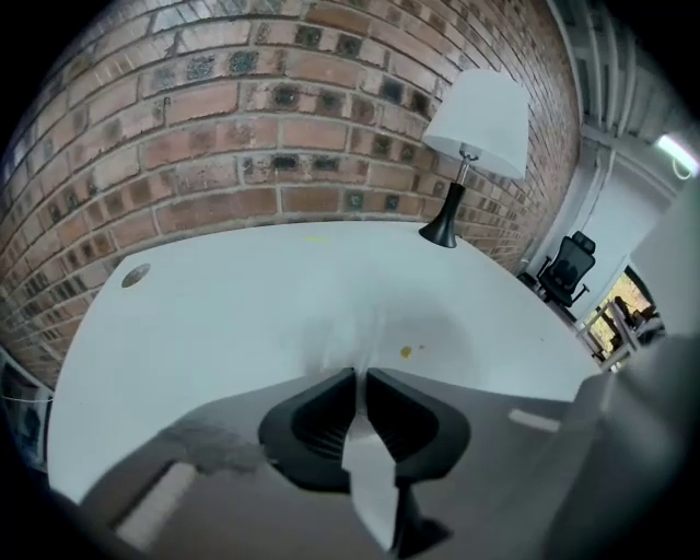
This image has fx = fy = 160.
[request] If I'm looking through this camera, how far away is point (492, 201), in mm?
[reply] In camera coordinates, point (492, 201) has a depth of 519 mm.
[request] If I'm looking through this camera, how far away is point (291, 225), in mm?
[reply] In camera coordinates, point (291, 225) has a depth of 281 mm.
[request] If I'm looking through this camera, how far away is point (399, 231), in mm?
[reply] In camera coordinates, point (399, 231) has a depth of 343 mm.
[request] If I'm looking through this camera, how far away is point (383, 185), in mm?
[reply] In camera coordinates, point (383, 185) has a depth of 312 mm.
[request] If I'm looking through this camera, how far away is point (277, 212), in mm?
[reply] In camera coordinates, point (277, 212) has a depth of 261 mm.
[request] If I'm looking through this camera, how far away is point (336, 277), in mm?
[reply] In camera coordinates, point (336, 277) has a depth of 191 mm.
